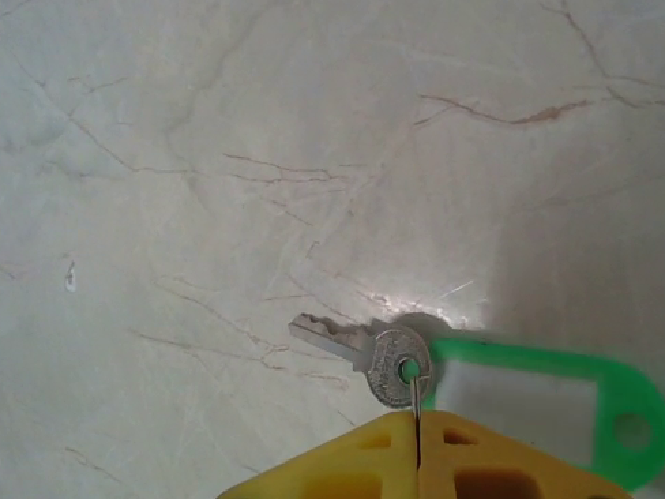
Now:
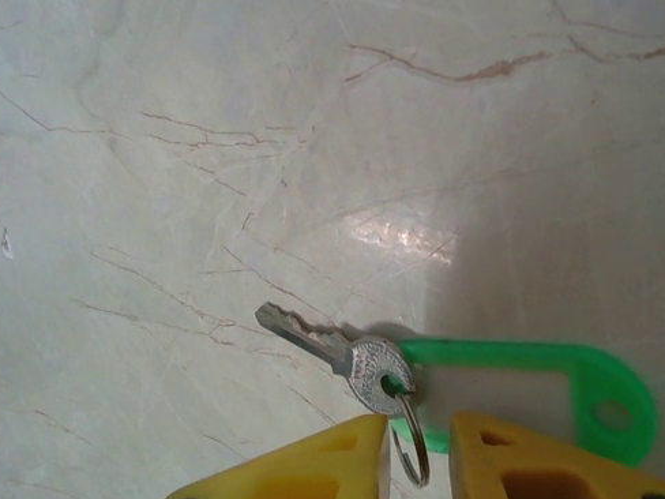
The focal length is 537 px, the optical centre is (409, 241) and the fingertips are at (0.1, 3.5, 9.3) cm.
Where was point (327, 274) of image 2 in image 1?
[384, 296]
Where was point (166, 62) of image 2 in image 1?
[254, 110]
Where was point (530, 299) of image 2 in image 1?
[572, 312]
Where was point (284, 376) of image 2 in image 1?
[331, 399]
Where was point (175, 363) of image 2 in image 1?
[222, 391]
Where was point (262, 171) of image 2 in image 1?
[331, 203]
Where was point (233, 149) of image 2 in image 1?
[307, 184]
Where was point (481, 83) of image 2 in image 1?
[533, 126]
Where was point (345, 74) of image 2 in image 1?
[414, 119]
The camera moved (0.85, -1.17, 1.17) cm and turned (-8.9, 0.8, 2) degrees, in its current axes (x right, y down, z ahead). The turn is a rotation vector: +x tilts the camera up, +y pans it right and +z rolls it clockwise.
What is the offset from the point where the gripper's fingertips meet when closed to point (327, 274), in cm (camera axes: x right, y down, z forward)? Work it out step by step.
Same point in image 1: (384, 296)
Lens distortion: small
With the camera's turn undone = (384, 296) rotated by (8.9, -0.8, -2) degrees = (377, 213)
Parallax in y = 213 - 274 = -61 px
Pixels from centre = 213 - 241 = -28 px
Depth = (focal length * move down - pixels from centre * move ahead) / parallax = (537 * (-1.17) - (-28) * 1.17) / (-61) = (-628.29 - (-32.76)) / (-61) = -595.53 / (-61) = 9.8 cm
Right of the camera = (x - centre x) * depth / focal length = (327 - 409) * 9.8 / 537 = -1.5 cm
Down from the camera = (y - centre y) * depth / focal length = (274 - 241) * 9.8 / 537 = 0.6 cm
Offset = (right, down, depth) - fingertips = (-1.5, 0.6, 9.8) - (0.1, 3.5, 9.3) = (-1.6, -2.9, 0.5) cm
Between the fingers? no
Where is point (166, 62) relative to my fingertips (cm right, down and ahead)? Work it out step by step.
Same point in image 1: (254, 110)
Lens distortion: small
With the camera's turn undone = (254, 110) rotated by (8.9, -0.8, -2) degrees = (231, 23)
Parallax in x = 231 - 166 = 65 px
Pixels from centre = 231 - 409 = -178 px
Depth = (focal length * move right - pixels from centre * move ahead) / parallax = (537 * 0.85 - (-178) * 1.17) / 65 = (456.45 - (-208.26)) / 65 = 664.71 / 65 = 10.2 cm
Right of the camera = (x - centre x) * depth / focal length = (166 - 409) * 10.2 / 537 = -4.6 cm
Down from the camera = (y - centre y) * depth / focal length = (62 - 241) * 10.2 / 537 = -3.4 cm
Offset = (right, down, depth) - fingertips = (-4.6, -3.4, 10.2) - (0.1, 3.5, 9.3) = (-4.7, -6.9, 0.9) cm
Between the fingers? no
